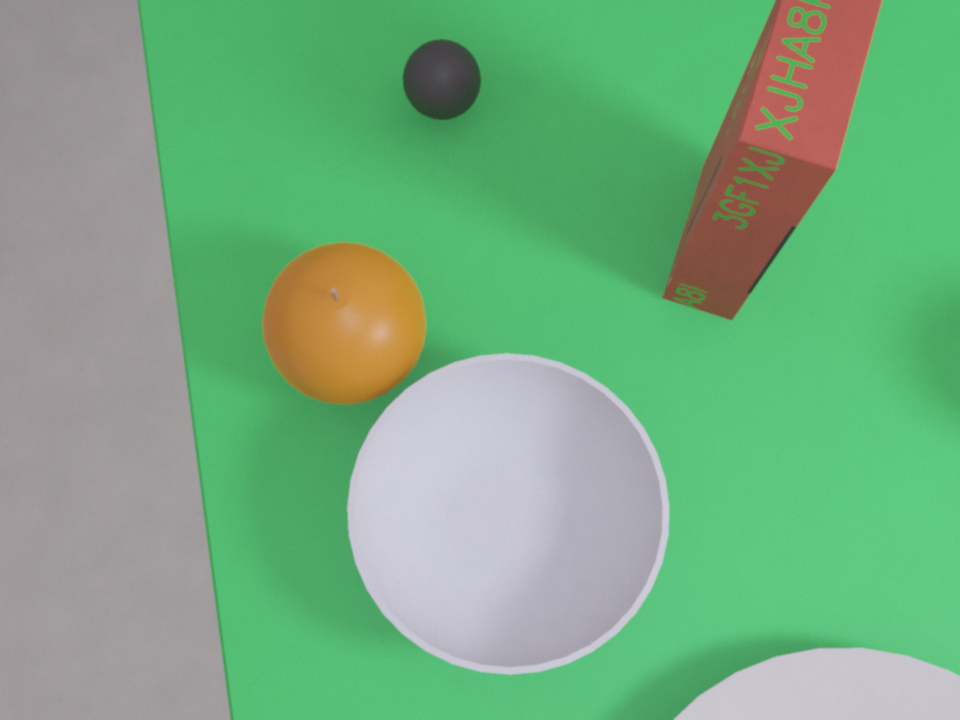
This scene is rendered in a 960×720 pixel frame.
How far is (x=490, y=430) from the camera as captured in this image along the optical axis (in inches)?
22.48

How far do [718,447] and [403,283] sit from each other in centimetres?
18.3

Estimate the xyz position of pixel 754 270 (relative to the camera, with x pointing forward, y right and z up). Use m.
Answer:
(0.532, 0.130, 0.042)

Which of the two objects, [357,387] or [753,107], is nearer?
[753,107]

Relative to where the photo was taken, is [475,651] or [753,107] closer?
[753,107]

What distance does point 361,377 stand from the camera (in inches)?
20.84

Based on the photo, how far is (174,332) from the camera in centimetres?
136.8

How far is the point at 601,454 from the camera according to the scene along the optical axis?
559mm

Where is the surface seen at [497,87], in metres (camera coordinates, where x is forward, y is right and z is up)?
(0.638, 0.010, 0.154)

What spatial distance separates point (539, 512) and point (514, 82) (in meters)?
0.245

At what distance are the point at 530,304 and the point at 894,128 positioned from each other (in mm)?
231

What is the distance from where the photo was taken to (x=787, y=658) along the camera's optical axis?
527 mm

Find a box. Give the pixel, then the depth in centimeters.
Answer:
(772, 150), 42.9 centimeters

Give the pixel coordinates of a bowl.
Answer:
(508, 513)

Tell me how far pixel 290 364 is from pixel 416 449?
7.7 cm

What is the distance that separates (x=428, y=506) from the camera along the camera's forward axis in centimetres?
56.3

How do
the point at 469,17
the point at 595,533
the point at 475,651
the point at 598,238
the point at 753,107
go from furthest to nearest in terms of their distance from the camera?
the point at 469,17, the point at 598,238, the point at 595,533, the point at 475,651, the point at 753,107

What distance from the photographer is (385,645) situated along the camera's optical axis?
549 millimetres

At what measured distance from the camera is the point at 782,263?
1.995ft
